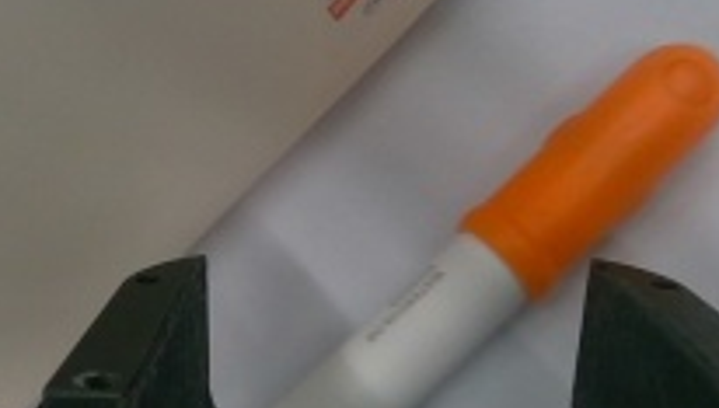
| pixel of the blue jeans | no blue jeans in view |
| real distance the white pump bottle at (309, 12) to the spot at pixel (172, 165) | white pump bottle not found |
| marker (x, y) | (455, 312) |
